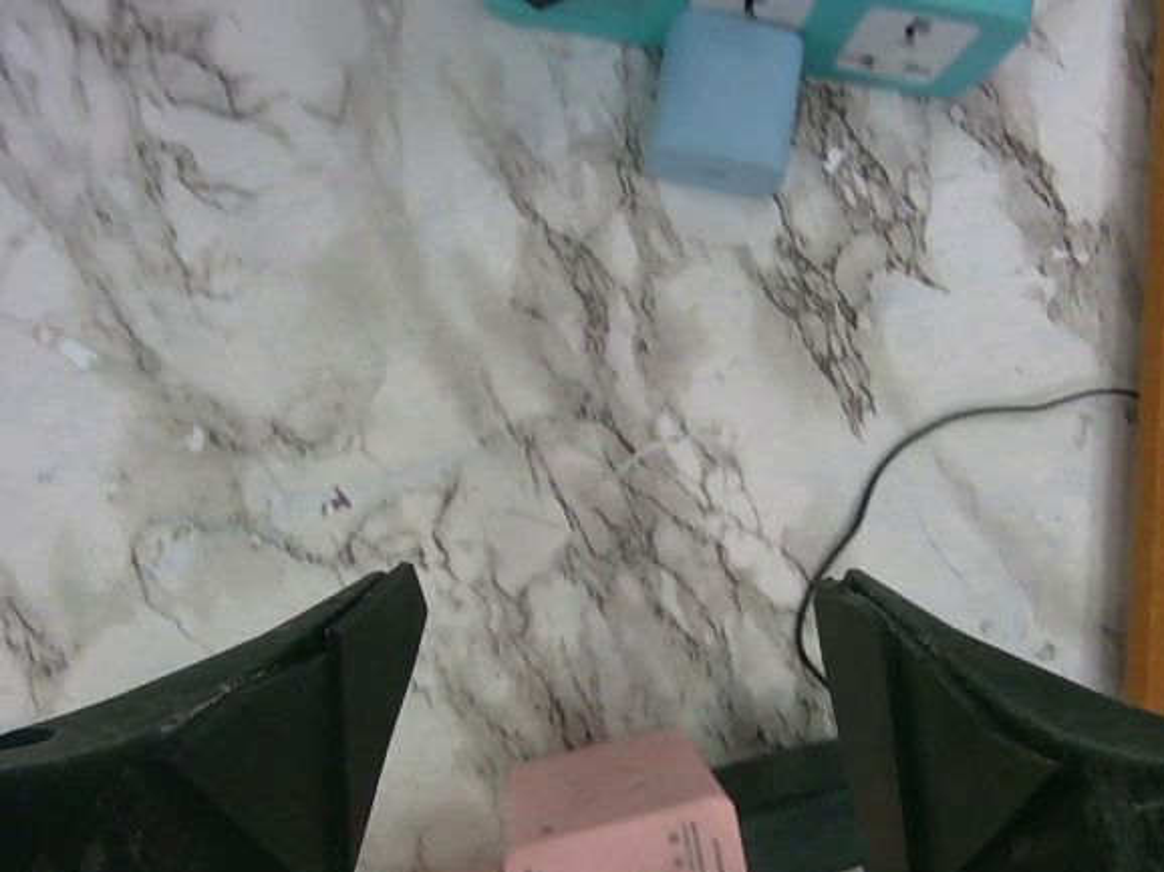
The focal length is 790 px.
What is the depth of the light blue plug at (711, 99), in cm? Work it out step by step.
Real size ≈ 4.1 cm
Edges: (659, 91), (794, 114)
Apparent size = sqrt((794 - 659)^2 + (114 - 91)^2) = 137 px
Depth = focal length * real size / apparent size = 790 * 4.1 / 137 = 23.6 cm
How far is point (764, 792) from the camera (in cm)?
22.7
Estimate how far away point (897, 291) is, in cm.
26.6
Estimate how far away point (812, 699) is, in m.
0.266
